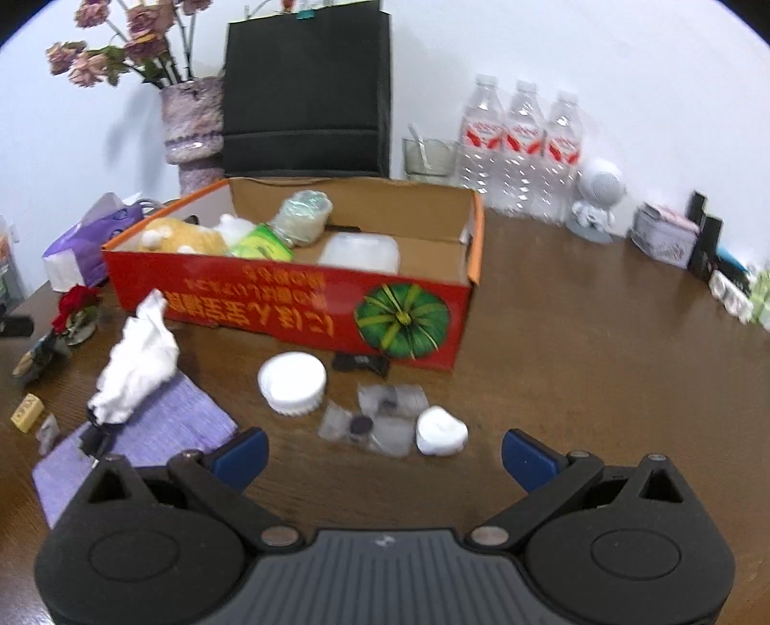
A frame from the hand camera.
Which side edge, right or left, could the purple pouch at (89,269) reach only after the longer sideways trip?
a) left
b) right

b

Suppose someone mistakenly exchanged the positions of the purple pouch and the small white cap at (292,381). Would the purple pouch end up on the right or left of the small white cap at (292,381) from this camera's view?
a) right
b) left

a

Once the picture is rotated 180 degrees, which would have the larger top-origin y pixel value, the small white cap at (292,381) or the purple pouch?
a) the small white cap
b) the purple pouch

b

Flicking between left and right images of a stereo camera here, which would appear to jump more: the purple pouch or the small white cap at (292,381)?
a) the small white cap
b) the purple pouch

a

If the purple pouch and the small white cap at (292,381) were slid sideways until both sat on one line of sight from the camera, which would block the view of the other, the purple pouch or the small white cap at (292,381)?
a) the purple pouch
b) the small white cap

b

